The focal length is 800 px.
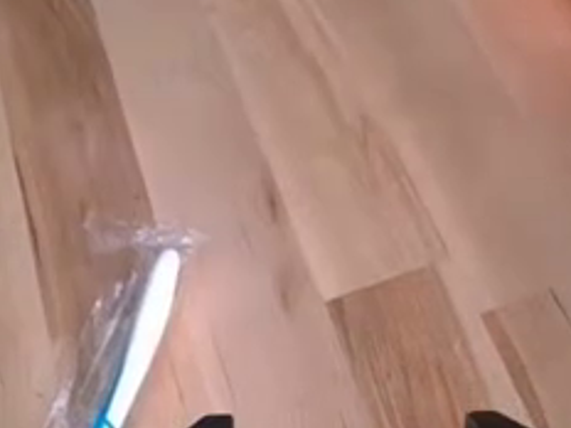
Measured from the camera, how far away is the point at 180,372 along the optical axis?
0.246m

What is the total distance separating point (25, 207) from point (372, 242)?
0.126 metres

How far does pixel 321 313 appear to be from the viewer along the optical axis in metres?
0.253

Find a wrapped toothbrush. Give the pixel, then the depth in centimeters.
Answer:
[109,365], 24.6 centimeters

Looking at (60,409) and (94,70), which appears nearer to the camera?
(60,409)

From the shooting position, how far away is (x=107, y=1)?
0.346 m

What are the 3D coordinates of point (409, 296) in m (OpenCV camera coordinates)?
(0.040, 0.027, 0.254)

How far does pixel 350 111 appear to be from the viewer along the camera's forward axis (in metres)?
0.299

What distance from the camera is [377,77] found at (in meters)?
0.307

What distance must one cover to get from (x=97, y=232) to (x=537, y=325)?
0.151 metres

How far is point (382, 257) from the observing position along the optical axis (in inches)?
10.35

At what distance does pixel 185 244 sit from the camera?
0.273 m

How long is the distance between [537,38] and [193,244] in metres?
0.153

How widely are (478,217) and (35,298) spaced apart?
5.96 inches

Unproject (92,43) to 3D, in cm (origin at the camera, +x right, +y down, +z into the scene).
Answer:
(-7.8, -6.9, 33.3)

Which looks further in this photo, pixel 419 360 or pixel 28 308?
pixel 28 308

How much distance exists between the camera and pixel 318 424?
9.16 inches

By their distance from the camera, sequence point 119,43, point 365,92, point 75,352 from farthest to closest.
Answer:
1. point 119,43
2. point 365,92
3. point 75,352
